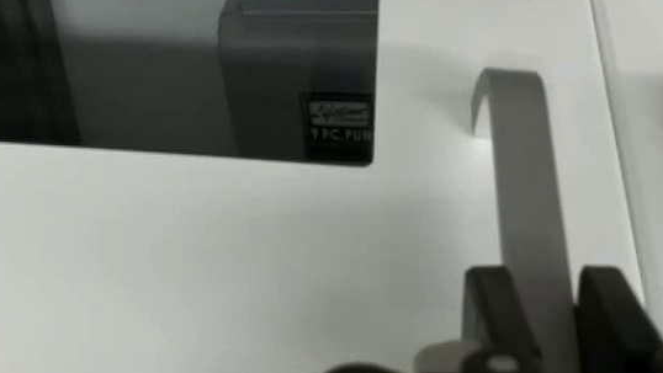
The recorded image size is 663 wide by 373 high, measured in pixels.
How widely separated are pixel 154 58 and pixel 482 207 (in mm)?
301

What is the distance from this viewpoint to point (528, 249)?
18.1 centimetres

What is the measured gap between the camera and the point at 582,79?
251 millimetres

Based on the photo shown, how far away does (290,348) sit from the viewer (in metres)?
0.19

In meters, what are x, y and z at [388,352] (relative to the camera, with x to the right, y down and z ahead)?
(0.012, 0.035, 0.189)

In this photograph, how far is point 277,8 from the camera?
429 millimetres

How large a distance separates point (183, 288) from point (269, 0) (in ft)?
0.85

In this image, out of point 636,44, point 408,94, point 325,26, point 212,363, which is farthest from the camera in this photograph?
point 325,26

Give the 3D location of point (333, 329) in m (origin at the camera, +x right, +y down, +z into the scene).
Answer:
(0.001, 0.031, 0.193)

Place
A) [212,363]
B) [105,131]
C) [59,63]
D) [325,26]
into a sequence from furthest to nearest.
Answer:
[105,131] → [59,63] → [325,26] → [212,363]

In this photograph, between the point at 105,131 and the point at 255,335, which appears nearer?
the point at 255,335

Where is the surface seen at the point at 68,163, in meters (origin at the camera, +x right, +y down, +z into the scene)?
(-0.062, -0.005, 0.218)

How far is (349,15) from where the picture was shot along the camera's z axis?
0.42 metres

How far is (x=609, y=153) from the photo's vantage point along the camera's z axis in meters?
0.23

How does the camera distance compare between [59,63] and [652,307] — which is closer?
[652,307]

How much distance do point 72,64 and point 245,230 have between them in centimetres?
31.1

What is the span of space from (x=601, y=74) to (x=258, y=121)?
235 mm

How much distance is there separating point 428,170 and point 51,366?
98mm

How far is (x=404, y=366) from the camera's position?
18.8 cm

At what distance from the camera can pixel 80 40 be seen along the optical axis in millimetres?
474

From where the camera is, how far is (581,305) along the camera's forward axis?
0.16m

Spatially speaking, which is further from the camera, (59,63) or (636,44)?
(59,63)

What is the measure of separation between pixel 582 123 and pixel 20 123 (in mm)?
312
